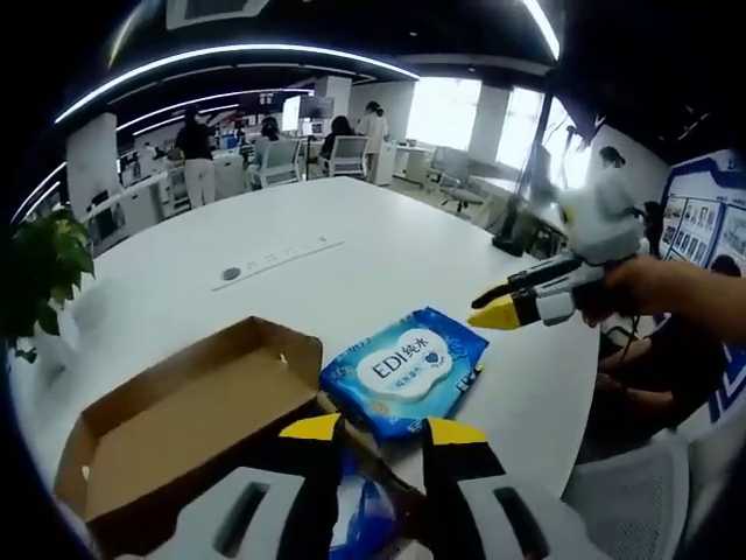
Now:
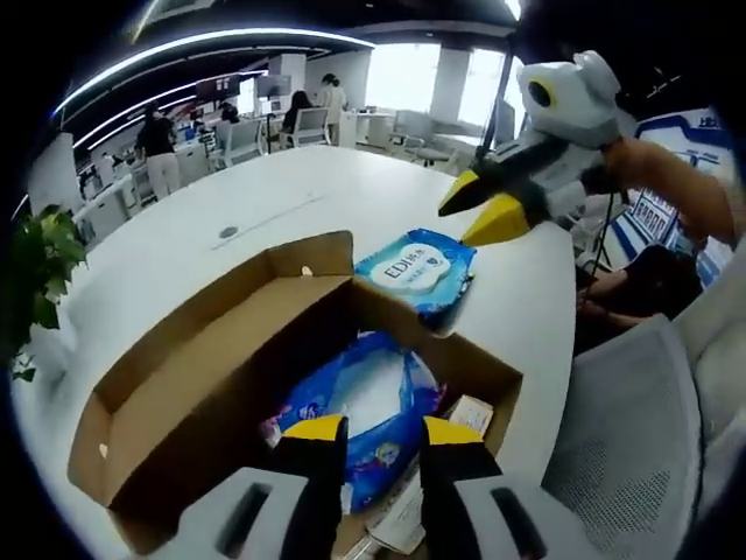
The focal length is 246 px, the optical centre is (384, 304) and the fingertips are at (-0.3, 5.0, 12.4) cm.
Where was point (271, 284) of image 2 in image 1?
[255, 354]
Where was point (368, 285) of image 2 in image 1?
[336, 404]
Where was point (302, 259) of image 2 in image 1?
[281, 346]
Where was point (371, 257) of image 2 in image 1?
[362, 343]
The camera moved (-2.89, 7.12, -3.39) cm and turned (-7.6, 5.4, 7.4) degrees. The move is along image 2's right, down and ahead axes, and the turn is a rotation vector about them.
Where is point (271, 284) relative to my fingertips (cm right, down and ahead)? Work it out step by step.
Match in image 1: (255, 354)
Lens distortion: too large to triangulate
Depth ~ 27.6 cm
Right of the camera ~ -13.8 cm
Down from the camera ~ -2.5 cm
From the fingertips = (right, down, depth) - fingertips = (-13.8, -2.5, 27.6) - (-0.3, 5.0, 12.4) = (-13.5, -7.5, 15.2) cm
Between the fingers? no
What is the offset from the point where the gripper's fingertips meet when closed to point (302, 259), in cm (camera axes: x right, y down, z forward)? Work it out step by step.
Match in image 1: (281, 346)
Lens distortion: too large to triangulate
Depth ~ 24.4 cm
Right of the camera ~ -8.6 cm
Down from the camera ~ -4.7 cm
From the fingertips = (right, down, depth) - fingertips = (-8.6, -4.7, 24.4) - (-0.3, 5.0, 12.4) = (-8.3, -9.7, 12.0) cm
Between the fingers? no
